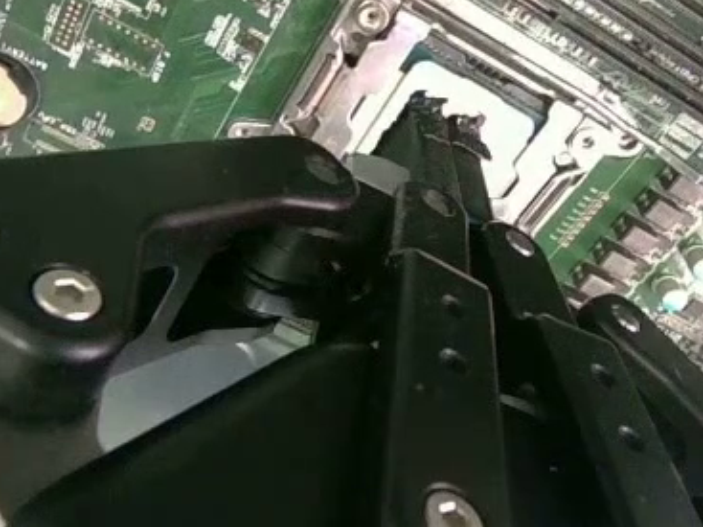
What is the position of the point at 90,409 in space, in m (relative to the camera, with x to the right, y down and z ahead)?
(-0.025, 0.014, 0.074)

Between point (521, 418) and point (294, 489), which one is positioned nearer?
point (294, 489)

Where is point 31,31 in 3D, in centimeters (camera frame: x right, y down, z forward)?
(-8.6, -6.2, 20.1)

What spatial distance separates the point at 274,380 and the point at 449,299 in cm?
2.5

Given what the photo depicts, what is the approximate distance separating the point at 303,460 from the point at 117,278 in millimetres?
25

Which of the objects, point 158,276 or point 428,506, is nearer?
point 428,506

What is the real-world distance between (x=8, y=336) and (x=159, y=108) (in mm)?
157

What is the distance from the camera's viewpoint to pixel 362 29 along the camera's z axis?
0.190 metres

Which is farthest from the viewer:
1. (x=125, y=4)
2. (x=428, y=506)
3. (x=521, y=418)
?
(x=125, y=4)

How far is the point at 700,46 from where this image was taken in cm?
19.1

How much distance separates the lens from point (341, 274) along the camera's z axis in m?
0.112

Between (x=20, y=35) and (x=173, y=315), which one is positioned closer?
(x=173, y=315)

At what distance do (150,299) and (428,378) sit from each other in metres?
0.036

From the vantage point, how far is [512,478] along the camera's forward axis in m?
0.082

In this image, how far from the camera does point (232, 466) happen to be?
6.8 centimetres

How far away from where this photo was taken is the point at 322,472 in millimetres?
72

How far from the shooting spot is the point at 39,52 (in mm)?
205

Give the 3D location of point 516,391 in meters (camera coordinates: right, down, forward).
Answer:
(0.021, 0.016, 0.099)

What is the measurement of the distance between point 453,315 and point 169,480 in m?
0.039

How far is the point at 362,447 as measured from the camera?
0.244 feet

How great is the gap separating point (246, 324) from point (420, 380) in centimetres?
3.8

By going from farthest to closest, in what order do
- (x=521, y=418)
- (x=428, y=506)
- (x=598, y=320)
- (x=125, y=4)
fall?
(x=125, y=4)
(x=598, y=320)
(x=521, y=418)
(x=428, y=506)

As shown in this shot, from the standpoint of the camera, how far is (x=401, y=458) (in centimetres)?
6.8
